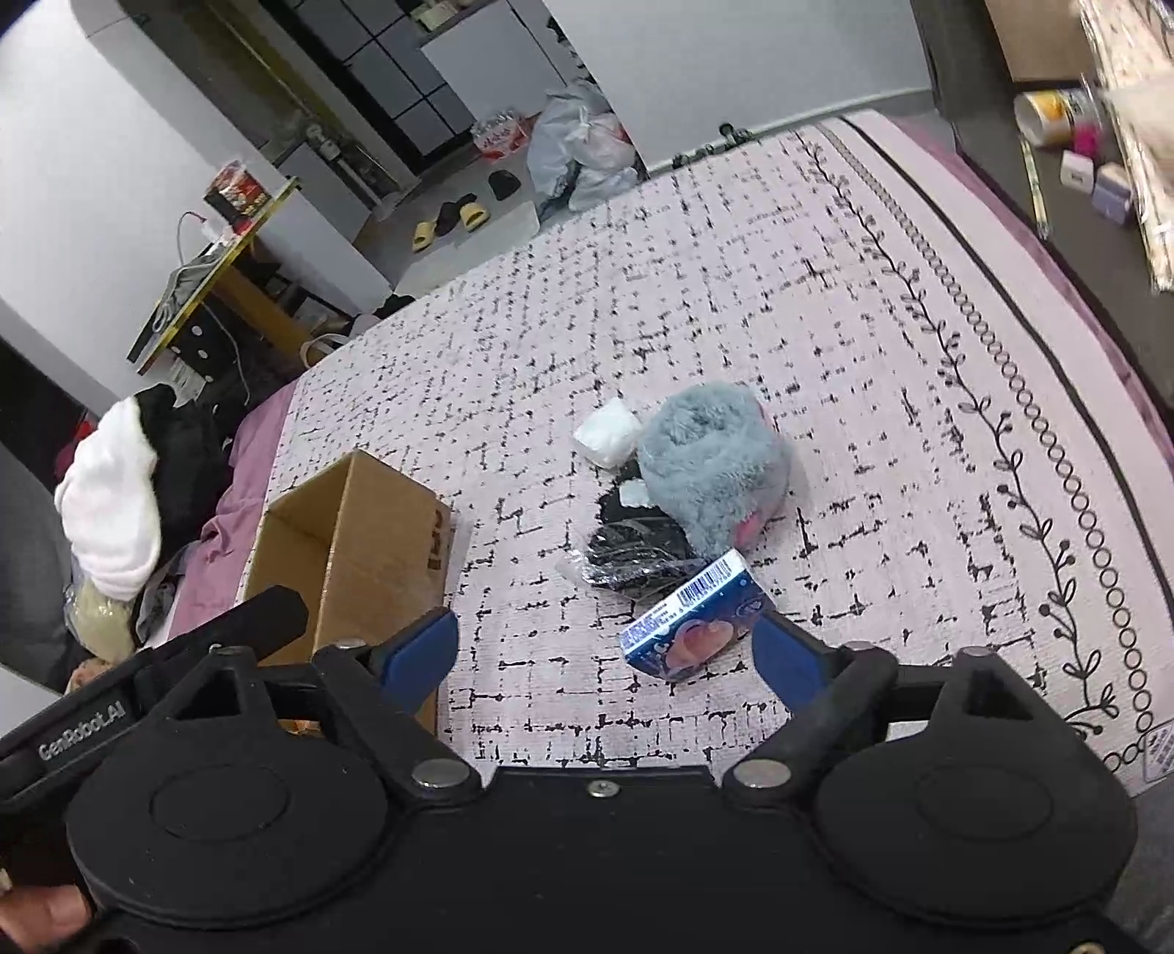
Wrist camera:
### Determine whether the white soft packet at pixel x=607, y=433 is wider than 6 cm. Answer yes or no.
No.

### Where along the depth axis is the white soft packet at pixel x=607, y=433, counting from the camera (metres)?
0.360 m.

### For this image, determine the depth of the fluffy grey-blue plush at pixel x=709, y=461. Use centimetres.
26.7 cm.

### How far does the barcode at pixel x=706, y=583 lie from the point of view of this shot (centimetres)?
24.3 cm.

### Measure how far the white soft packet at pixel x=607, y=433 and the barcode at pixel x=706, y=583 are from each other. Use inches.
5.8 in.

